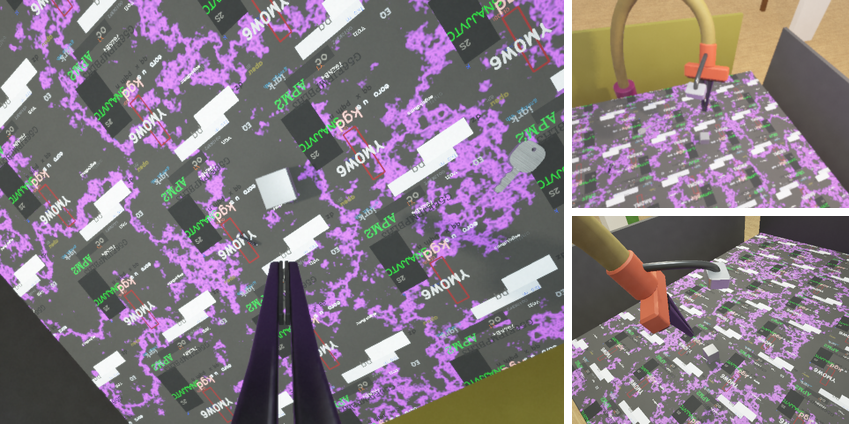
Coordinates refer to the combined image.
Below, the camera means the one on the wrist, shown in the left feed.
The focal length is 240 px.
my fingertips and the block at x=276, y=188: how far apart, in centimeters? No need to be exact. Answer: Approx. 10 centimetres
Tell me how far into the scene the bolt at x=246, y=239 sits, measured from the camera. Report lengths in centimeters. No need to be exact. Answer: Approx. 27 centimetres
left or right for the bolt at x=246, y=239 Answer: Left
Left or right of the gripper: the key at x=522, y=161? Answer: Right
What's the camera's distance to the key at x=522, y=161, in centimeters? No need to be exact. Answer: Approx. 23 centimetres
